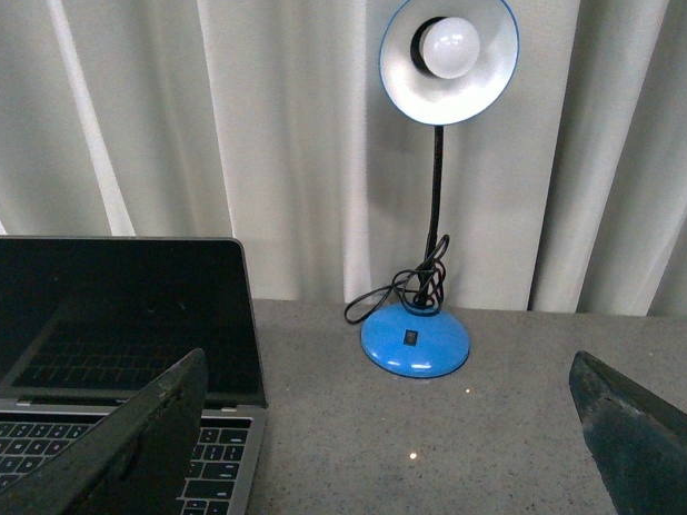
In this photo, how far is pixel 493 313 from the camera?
0.625 m

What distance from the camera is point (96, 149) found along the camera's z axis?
1.792 feet

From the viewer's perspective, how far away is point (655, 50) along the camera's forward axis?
478 millimetres

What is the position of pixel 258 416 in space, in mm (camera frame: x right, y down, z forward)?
(-87, 163, 451)

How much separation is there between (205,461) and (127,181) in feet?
1.192

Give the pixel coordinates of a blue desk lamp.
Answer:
(432, 190)

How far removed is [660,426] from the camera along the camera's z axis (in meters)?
0.074

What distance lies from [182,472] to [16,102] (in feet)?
2.150

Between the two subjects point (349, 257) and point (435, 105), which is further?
point (349, 257)

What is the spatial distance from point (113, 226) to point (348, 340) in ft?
1.185

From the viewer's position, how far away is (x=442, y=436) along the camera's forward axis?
441 mm

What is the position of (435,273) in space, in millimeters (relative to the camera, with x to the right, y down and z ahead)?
(125, 21, 604)

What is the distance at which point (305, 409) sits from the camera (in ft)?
1.548

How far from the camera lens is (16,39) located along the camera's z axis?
20.75 inches

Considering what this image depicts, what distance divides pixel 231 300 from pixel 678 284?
1.966 feet

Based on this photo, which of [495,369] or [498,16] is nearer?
[498,16]

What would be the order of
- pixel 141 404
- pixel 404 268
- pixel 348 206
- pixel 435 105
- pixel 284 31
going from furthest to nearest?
pixel 404 268 → pixel 348 206 → pixel 284 31 → pixel 435 105 → pixel 141 404

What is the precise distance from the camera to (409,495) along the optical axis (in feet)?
1.272
